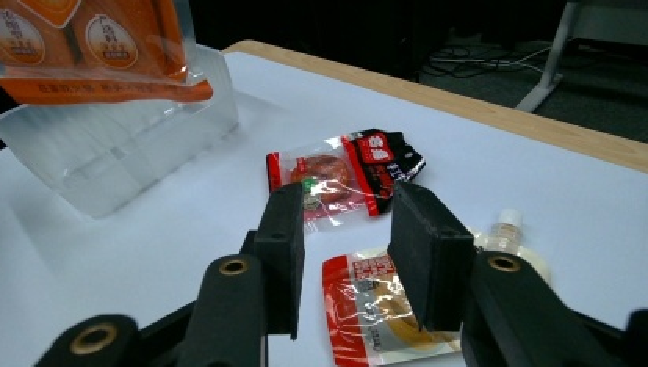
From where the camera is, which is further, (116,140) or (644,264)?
(116,140)

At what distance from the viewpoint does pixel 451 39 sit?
82.36 inches

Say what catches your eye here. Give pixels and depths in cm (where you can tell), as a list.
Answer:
- red spouted pouch (376, 309): 23.4 cm
- container (122, 154)
- small red-and-black snack packet (340, 174): 33.1 cm

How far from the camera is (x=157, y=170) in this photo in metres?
0.386

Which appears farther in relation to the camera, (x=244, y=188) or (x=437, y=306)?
(x=244, y=188)

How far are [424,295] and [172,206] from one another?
34.1cm

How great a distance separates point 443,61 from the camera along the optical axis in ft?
6.248

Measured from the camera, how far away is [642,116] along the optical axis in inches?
53.80

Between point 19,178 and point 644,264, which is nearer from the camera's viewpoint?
point 644,264

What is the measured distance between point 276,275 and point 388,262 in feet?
0.669

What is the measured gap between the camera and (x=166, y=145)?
1.247ft

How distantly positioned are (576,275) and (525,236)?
43 millimetres

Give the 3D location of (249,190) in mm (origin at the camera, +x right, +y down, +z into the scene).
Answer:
(-80, 8, 364)

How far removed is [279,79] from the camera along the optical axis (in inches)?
21.18

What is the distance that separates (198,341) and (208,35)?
149.5 cm

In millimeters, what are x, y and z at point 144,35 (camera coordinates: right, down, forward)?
(-140, -116, 263)

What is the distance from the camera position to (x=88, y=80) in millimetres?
271

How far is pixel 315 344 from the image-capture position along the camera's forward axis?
240 mm
